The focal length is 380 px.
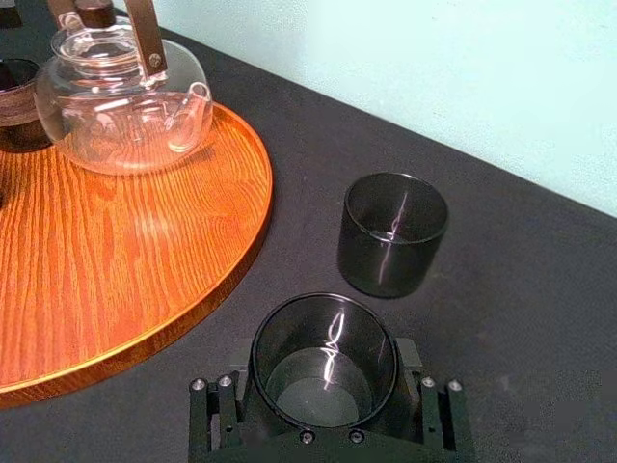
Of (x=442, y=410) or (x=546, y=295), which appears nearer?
(x=442, y=410)

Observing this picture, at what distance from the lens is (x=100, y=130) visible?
0.294 metres

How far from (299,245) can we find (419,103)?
21.4cm

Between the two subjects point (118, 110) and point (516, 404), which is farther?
point (118, 110)

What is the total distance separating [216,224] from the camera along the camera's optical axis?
294 millimetres

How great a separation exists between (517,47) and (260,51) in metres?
0.309

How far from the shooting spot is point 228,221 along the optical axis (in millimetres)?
297

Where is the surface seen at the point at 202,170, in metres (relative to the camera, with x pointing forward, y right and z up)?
(0.339, -0.097, 0.060)

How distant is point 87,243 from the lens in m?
0.278

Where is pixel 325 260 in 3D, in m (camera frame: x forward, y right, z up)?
(0.277, 0.011, -0.017)

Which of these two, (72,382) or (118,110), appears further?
(118,110)

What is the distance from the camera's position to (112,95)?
286mm

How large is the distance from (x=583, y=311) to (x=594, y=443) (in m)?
0.088

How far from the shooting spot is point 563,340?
238 mm

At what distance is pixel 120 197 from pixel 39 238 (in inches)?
2.56

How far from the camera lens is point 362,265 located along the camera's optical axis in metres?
0.242

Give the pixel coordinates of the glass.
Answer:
[323, 358]

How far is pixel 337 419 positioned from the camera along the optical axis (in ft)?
0.619
